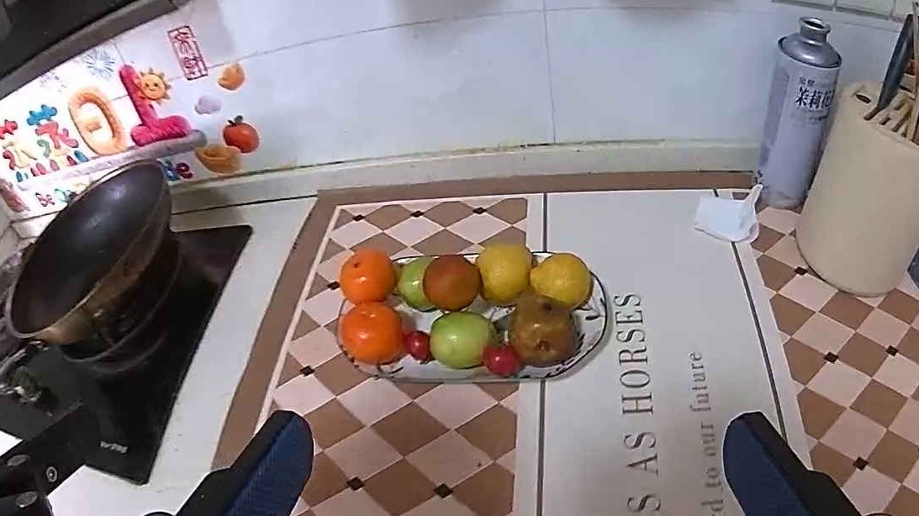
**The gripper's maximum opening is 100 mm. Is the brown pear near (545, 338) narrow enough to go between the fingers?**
Yes.

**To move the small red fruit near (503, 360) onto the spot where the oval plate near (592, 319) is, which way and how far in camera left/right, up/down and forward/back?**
86 mm to the right, 32 mm up, 51 mm forward.

